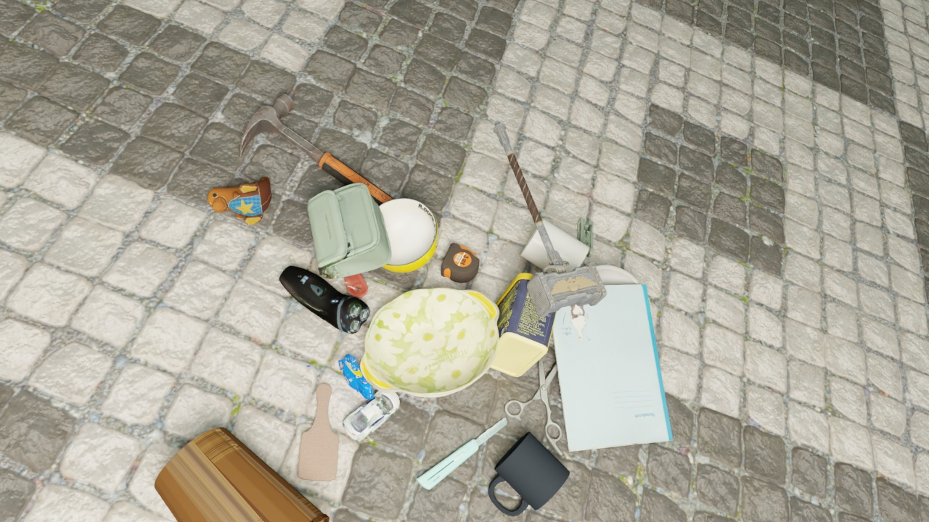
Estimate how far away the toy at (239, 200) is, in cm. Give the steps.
Edge pixels: (206, 198), (271, 198)
Actual size across the view ≈ 10.0 cm
Size in the image = 271 - 206 = 65 px
Focal length ≈ 670 px
Distance = focal length · actual size / size in the image = 670 · 10.0 / 65 = 103.1 cm
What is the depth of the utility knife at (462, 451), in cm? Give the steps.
Edge pixels: (420, 486), (507, 423)
Actual size across the view ≈ 15.1 cm
Size in the image = √((507 - 420)² + (486 - 423)²) = 107 px
Distance = focal length · actual size / size in the image = 670 · 15.1 / 107 = 94.6 cm
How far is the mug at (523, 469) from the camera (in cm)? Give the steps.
Edge pixels: (495, 506), (550, 452)
Actual size across the view ≈ 10.7 cm
Size in the image = √((550 - 495)² + (506 - 452)²) = 77 px
Distance = focal length · actual size / size in the image = 670 · 10.7 / 77 = 93.1 cm
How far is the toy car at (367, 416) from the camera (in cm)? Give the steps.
Edge pixels: (346, 433), (397, 393)
Actual size across the view ≈ 9.0 cm
Size in the image = √((397 - 346)² + (433 - 393)²) = 65 px
Distance = focal length · actual size / size in the image = 670 · 9.0 / 65 = 92.8 cm
